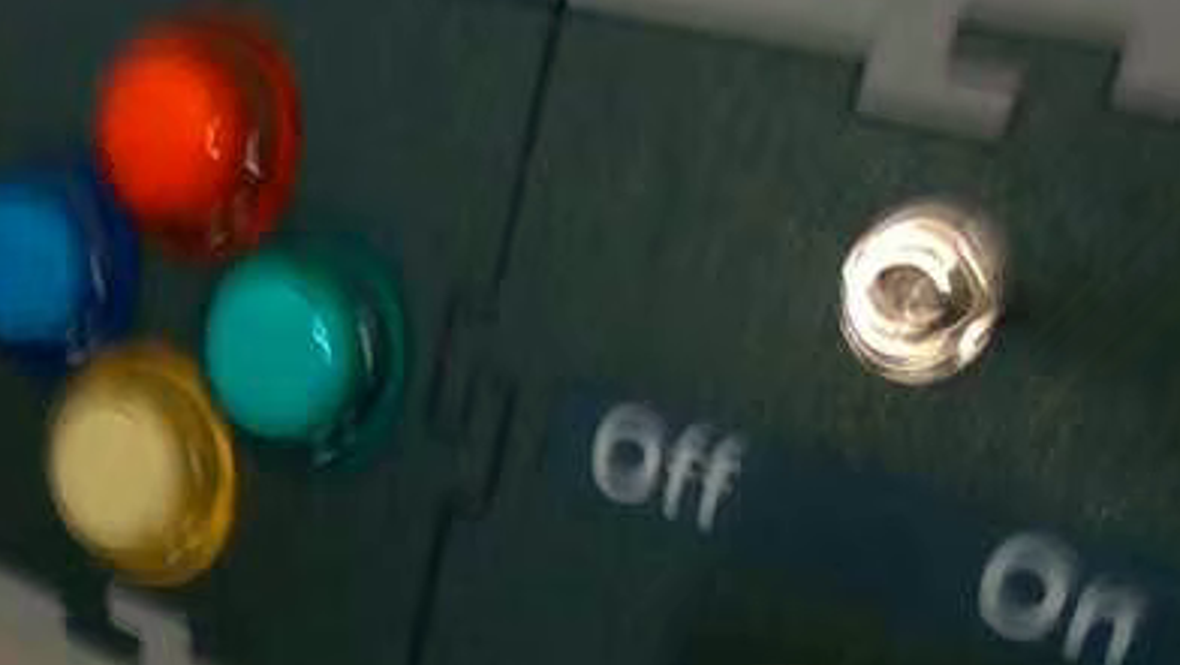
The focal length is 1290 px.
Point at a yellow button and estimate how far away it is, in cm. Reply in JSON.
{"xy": [142, 452], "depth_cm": 17.4}
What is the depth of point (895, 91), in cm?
13.3
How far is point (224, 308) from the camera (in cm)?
16.4
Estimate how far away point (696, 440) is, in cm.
14.6
